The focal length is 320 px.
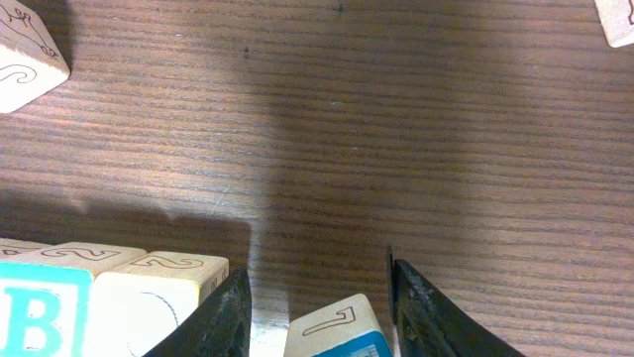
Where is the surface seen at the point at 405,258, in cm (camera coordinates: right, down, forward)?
(3.3, 2.9, 11.5)

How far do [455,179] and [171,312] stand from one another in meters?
0.101

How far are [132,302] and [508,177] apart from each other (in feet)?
0.419

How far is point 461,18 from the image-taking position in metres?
0.118

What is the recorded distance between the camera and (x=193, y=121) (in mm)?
118

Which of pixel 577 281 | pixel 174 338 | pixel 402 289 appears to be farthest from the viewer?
pixel 577 281

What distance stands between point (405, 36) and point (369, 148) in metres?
0.044

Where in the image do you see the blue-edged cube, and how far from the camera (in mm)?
(337, 332), 89 mm

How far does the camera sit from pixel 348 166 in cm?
11.6

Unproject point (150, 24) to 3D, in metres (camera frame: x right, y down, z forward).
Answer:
(-0.061, -0.057, 0.119)

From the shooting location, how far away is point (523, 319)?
11.4 cm

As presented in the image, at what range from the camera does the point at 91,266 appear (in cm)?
9.1

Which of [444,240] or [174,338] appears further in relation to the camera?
[444,240]

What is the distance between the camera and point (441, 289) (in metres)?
0.115

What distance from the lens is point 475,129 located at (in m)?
0.117

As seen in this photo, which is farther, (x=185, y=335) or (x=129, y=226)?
(x=129, y=226)

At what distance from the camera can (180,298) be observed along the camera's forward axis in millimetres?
86

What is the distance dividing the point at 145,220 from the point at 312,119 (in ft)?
0.234
